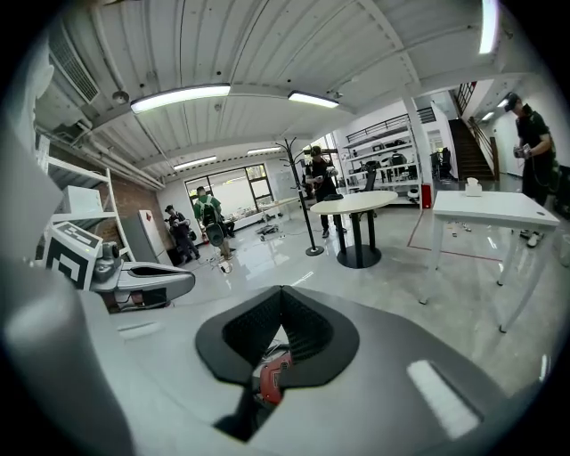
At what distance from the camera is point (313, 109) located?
2587 millimetres

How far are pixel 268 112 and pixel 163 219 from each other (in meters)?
4.755

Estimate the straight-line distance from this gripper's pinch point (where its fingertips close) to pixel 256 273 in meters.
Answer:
1.887

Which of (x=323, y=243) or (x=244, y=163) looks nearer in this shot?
(x=323, y=243)

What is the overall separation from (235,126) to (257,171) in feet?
9.889

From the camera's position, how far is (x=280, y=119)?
286.2 cm

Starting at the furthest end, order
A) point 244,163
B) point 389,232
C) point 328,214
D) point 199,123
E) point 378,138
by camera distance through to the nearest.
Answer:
point 244,163, point 378,138, point 199,123, point 389,232, point 328,214

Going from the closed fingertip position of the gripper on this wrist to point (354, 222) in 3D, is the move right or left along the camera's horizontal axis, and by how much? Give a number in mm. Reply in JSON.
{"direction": "right", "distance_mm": 710}

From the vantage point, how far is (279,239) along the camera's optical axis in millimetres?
3018

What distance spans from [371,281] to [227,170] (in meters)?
5.735

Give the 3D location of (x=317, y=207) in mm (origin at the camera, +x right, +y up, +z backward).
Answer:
(401, 204, -1496)

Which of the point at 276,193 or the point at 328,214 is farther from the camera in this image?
the point at 276,193

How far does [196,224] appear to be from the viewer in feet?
15.306

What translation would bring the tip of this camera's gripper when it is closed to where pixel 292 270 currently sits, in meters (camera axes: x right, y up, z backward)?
(0.142, -0.540, -1.597)

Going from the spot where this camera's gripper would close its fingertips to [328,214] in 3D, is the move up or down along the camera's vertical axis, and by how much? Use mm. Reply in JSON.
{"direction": "up", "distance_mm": 149}

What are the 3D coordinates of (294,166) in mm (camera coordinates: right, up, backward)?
(162, 776, -1714)

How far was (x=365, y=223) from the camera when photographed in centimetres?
240.1

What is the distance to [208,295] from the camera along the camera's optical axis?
5.208ft

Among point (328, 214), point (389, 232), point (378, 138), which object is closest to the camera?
point (328, 214)

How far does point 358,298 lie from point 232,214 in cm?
527.5

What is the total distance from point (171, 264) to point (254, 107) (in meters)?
3.527

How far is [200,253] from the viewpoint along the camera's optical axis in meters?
3.644

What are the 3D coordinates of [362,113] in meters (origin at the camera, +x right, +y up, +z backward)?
(2.122, 2.932, -2.622)

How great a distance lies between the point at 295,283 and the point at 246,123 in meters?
3.401

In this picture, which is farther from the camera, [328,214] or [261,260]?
[261,260]

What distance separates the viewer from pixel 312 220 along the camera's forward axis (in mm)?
3729

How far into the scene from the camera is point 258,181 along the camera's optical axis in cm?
572.6
